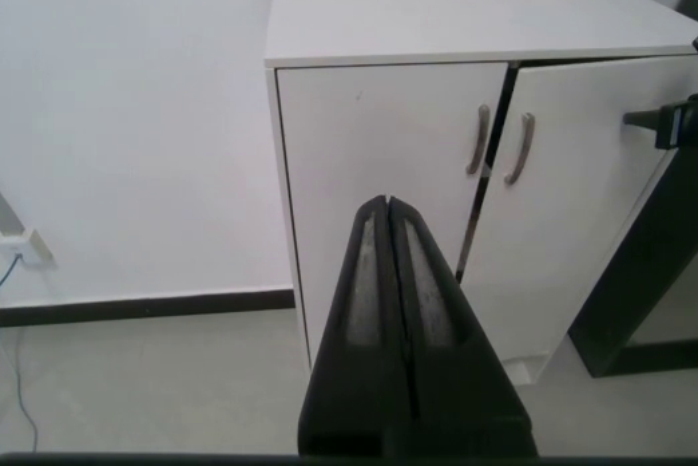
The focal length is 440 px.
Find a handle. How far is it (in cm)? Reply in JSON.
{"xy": [511, 177], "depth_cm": 54.9}
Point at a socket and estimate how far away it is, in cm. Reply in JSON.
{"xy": [24, 244], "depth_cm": 87.7}
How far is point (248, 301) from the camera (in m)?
1.093
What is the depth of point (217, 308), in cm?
109.7
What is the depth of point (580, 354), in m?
1.022
